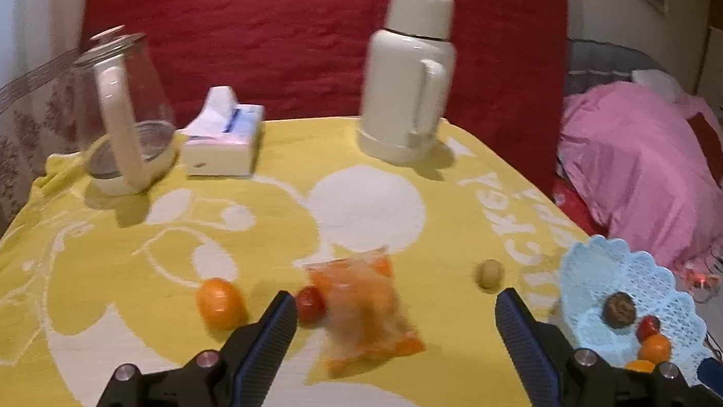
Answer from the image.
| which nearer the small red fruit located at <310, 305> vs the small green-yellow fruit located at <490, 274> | The small red fruit |
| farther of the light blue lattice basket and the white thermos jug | The white thermos jug |
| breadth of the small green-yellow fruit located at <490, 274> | 1.2 inches |
